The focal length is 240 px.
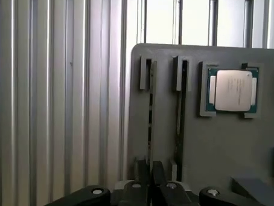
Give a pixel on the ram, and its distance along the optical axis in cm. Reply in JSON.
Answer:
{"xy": [148, 127], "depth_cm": 26.0}

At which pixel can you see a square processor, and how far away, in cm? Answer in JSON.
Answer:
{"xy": [233, 89], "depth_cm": 24.6}

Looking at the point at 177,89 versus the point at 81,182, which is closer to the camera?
the point at 177,89

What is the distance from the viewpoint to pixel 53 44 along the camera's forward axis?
0.259 metres

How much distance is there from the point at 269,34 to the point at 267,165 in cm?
14.6

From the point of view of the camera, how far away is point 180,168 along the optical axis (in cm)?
24.7

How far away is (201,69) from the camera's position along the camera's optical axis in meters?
0.250

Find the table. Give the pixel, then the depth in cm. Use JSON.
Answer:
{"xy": [45, 109], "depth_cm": 26.3}

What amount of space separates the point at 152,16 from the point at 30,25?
136 mm

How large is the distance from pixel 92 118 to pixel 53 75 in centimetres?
6.5

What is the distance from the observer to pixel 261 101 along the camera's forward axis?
0.262 metres

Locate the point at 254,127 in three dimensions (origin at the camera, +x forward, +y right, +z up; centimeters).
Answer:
(26.4, 12.9, -2.6)

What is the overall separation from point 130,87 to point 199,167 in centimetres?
11.7

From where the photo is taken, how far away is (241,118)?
0.862ft

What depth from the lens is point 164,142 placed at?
261mm

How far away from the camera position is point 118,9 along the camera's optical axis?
0.853ft

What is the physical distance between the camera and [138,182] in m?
0.118

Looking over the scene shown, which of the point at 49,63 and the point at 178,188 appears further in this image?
the point at 49,63

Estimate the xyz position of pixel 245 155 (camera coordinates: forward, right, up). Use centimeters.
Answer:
(26.6, 12.0, -5.7)

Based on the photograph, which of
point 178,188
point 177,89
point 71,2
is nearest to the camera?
point 178,188
